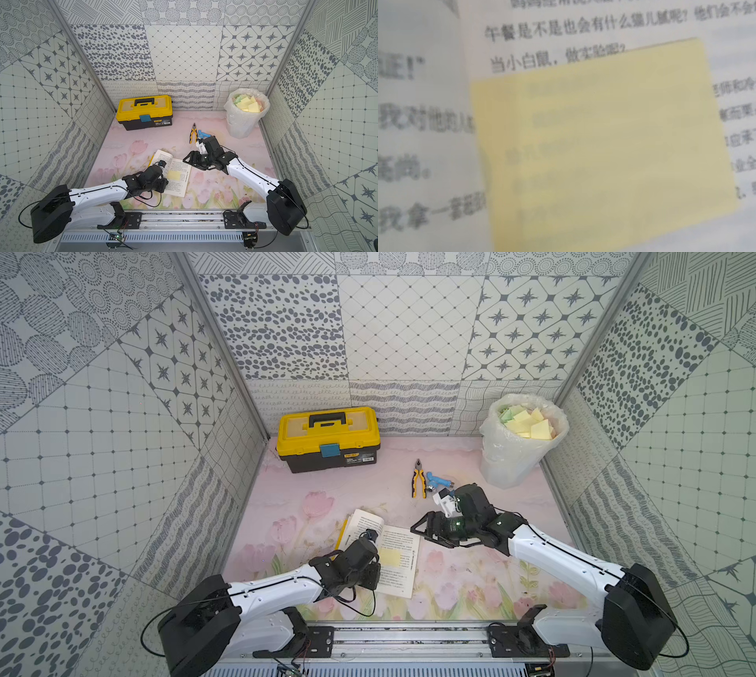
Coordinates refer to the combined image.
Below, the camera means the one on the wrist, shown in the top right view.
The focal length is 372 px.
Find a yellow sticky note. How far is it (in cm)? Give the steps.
Location: (606, 156)
Opposite edges: (584, 62), (621, 249)
Span in the image = √((621 - 584)² + (249 - 62)²) = 191 px
Physical span ≈ 5.4 cm
Depth = focal length × physical span / span in the image = 372 × 5.4 / 191 = 10.5 cm
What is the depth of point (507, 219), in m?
0.10
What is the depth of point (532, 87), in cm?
10.7
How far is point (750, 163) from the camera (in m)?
0.13
